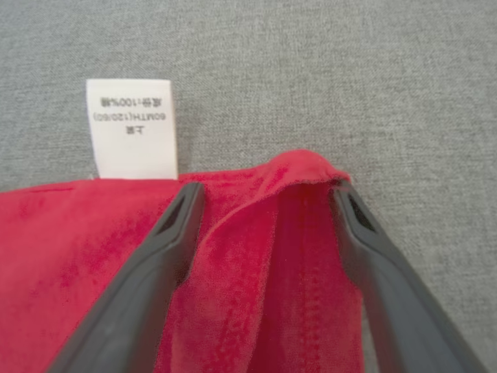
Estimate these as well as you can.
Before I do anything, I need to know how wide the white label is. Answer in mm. 27mm
